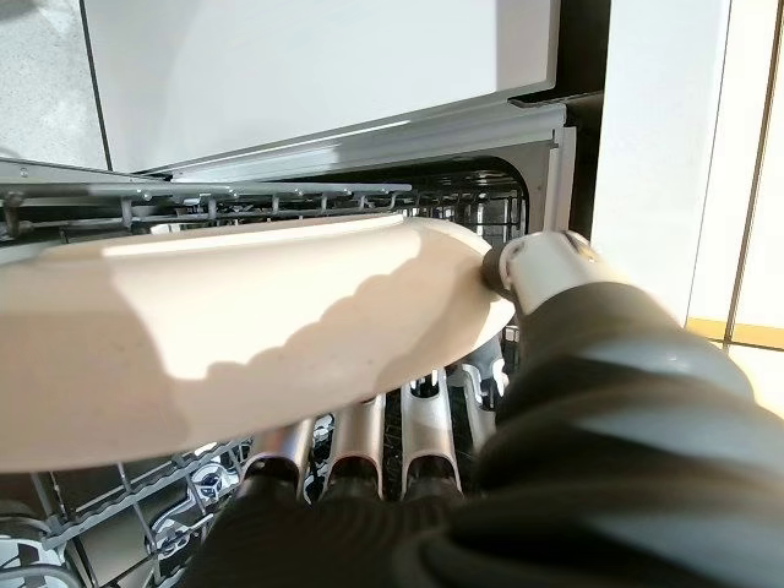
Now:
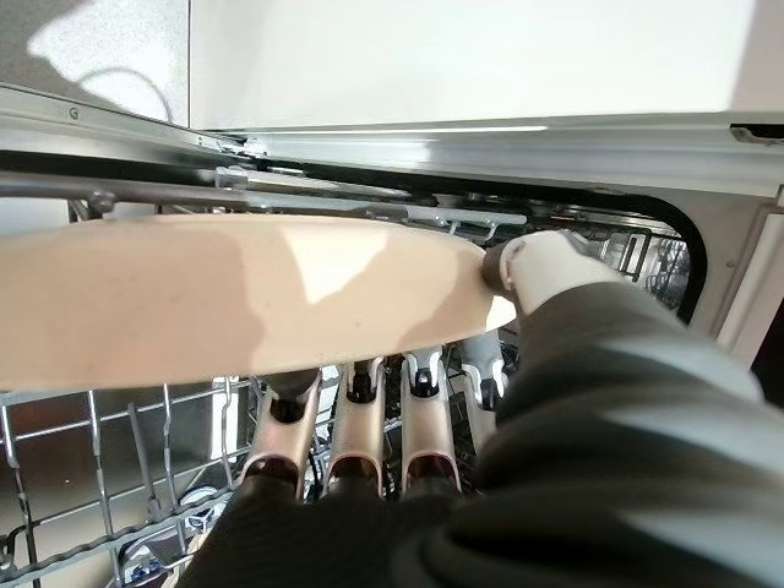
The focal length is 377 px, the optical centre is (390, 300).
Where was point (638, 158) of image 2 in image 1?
[471, 131]
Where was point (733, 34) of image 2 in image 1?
[490, 45]
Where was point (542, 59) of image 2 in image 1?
[392, 75]
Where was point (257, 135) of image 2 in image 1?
[182, 169]
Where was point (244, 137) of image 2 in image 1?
[169, 174]
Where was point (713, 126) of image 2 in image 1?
[499, 102]
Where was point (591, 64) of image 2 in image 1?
[421, 74]
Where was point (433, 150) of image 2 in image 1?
[340, 152]
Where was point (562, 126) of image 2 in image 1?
[419, 118]
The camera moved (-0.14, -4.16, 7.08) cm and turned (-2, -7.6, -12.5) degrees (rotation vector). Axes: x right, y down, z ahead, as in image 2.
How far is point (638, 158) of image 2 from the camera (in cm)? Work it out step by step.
Same point in image 1: (471, 131)
Lens distortion: small
With the camera's turn undone = (471, 131) rotated by (2, 7.6, 12.5) degrees = (566, 136)
Disparity in x = 566 − 638 = -72 px
Pixels from centre = 566 − 390 = 176 px
Depth = (focal length × move right − pixels from centre × move ahead) ÷ disparity = (377 × (-0.14) − 176 × 7.08) ÷ (-72) = (-52.78 − 1246.08) ÷ (-72) = -1298.86 ÷ (-72) = 18.0 cm
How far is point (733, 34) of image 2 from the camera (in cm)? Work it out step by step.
Same point in image 1: (490, 45)
Lens distortion: small
With the camera's turn undone = (490, 45) rotated by (2, 7.6, 12.5) degrees = (609, 46)
Disparity in x = 609 − 733 = -124 px
Pixels from centre = 609 − 390 = 219 px
Depth = (focal length × move right − pixels from centre × move ahead) ÷ disparity = (377 × (-0.14) − 219 × 7.08) ÷ (-124) = (-52.78 − 1550.52) ÷ (-124) = -1603.3 ÷ (-124) = 12.9 cm
